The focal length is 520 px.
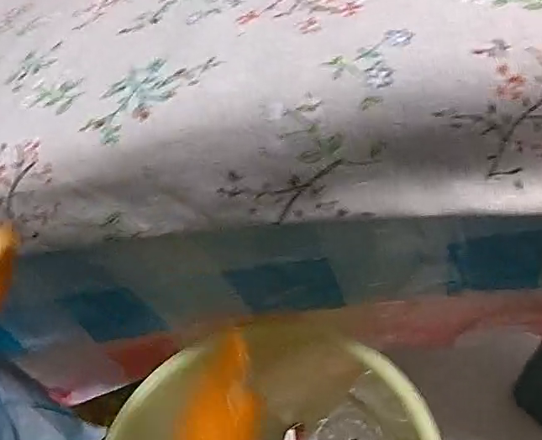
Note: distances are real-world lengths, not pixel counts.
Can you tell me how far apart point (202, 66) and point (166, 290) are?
12.9 cm

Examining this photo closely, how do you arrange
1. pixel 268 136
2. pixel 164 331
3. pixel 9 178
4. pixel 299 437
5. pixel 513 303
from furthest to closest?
pixel 299 437 > pixel 164 331 > pixel 513 303 > pixel 9 178 > pixel 268 136

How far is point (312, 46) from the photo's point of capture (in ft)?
0.568

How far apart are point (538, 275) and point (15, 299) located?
29.6 cm

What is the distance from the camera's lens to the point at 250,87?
0.171 m

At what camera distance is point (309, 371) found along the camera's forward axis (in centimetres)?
33.6

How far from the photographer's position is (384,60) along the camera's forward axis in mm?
158

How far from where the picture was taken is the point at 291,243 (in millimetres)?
231

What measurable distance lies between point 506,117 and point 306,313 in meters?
0.173

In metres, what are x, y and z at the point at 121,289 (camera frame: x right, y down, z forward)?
(-0.081, 0.037, 0.271)

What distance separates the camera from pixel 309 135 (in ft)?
0.549

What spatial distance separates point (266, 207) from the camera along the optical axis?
0.190 m

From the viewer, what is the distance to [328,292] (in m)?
0.267

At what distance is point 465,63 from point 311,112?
0.172 feet

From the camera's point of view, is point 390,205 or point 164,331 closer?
point 390,205

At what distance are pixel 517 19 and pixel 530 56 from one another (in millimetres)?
19

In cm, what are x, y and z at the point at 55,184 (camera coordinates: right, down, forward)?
(-8.4, -1.7, 19.4)

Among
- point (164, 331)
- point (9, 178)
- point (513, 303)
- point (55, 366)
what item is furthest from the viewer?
point (55, 366)

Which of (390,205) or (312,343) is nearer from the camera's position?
(390,205)

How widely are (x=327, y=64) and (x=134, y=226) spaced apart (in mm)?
100

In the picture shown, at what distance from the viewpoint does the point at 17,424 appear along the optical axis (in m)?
0.361

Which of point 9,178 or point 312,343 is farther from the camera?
point 312,343

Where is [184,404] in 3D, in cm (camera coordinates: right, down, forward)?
(-5.7, 12.4, 32.9)
